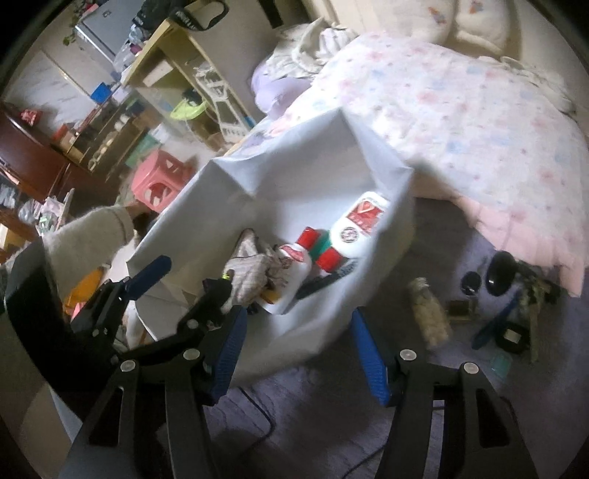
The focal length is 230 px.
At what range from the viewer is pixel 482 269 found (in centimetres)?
22.2

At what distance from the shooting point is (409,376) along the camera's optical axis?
6.2cm

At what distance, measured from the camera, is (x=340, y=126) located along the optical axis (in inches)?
7.68

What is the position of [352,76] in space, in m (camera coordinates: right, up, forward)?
(0.094, 0.318, 0.312)

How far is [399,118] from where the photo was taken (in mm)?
289

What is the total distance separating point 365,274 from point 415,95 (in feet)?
1.117

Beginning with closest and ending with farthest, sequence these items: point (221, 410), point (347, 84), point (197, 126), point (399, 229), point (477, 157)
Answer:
1. point (399, 229)
2. point (477, 157)
3. point (221, 410)
4. point (347, 84)
5. point (197, 126)

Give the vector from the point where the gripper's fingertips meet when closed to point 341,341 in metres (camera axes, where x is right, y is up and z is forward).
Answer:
(0.049, -0.072, 0.132)

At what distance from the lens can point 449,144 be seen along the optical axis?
0.805 feet

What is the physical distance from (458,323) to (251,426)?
0.315m

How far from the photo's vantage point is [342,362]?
9.87 inches

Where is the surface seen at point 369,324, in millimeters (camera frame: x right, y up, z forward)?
(31, -32, 95)

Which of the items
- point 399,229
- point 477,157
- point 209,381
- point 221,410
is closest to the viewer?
point 209,381

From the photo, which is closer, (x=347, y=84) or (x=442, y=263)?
(x=442, y=263)

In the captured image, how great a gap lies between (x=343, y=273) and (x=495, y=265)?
20.6 centimetres

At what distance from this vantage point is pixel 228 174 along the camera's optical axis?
265 millimetres

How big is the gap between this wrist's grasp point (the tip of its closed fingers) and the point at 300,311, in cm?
17.0

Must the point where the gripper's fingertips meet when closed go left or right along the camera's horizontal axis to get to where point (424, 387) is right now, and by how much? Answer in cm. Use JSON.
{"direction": "right", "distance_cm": 3.9}

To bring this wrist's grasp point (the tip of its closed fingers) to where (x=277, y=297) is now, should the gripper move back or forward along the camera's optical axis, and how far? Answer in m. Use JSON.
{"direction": "forward", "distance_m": 0.160}

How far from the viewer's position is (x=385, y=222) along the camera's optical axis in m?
0.139

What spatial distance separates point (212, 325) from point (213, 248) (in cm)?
19.2

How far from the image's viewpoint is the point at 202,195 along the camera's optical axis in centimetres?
25.9

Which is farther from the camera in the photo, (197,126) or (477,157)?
(197,126)

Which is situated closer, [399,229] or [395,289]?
[399,229]

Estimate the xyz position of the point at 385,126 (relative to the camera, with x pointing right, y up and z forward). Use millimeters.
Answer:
(134, 198, 299)

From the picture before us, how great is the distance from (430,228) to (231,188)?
27.2 centimetres

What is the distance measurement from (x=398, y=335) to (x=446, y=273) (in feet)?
0.324
